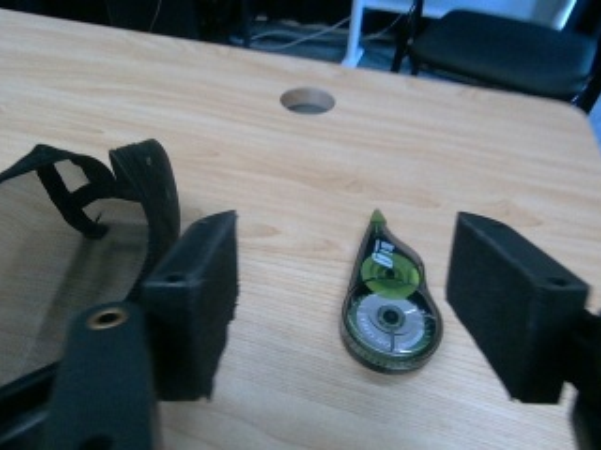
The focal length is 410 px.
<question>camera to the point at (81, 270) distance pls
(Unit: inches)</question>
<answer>approximately 8.9 in</answer>
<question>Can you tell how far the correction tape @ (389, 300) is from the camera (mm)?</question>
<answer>approximately 203 mm</answer>
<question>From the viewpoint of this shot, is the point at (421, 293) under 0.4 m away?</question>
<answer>yes</answer>
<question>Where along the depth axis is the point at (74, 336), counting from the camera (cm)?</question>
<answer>approximately 6.1 cm</answer>
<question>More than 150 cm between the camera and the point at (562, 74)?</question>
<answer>no</answer>
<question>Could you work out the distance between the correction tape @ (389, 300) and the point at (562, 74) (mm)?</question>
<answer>approximately 868 mm</answer>
